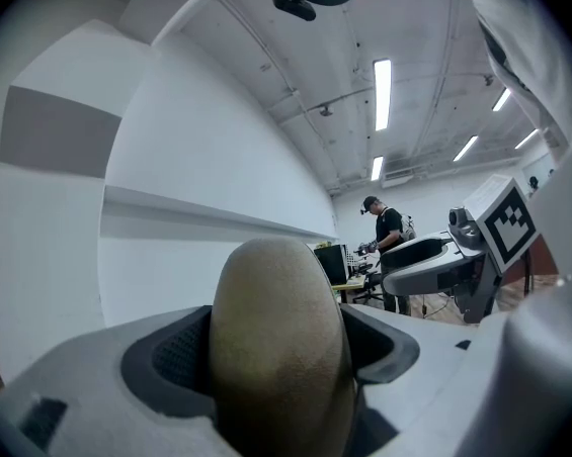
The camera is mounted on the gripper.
<question>What's the camera's distance to the spot at (397, 309)?</question>
<answer>1.55 m</answer>
<question>From where this photo was taken, how far away is the spot at (288, 101)?</question>
<answer>1.69 m</answer>
<question>Give the depth of the spot at (272, 171) relative to the camera.</question>
<answer>1.48 m</answer>
<question>how far away is the spot at (187, 231) from the camera in this shot</question>
<answer>0.72 m</answer>
<question>Which is the closer of the two, the spot at (417, 244) or the spot at (310, 305)?</question>
<answer>the spot at (310, 305)</answer>
<question>What's the camera's distance to the spot at (282, 147)?</question>
<answer>1.97 m</answer>
<question>how far away is the spot at (282, 147) from the spot at (417, 244)</question>
<answer>2.13 m</answer>
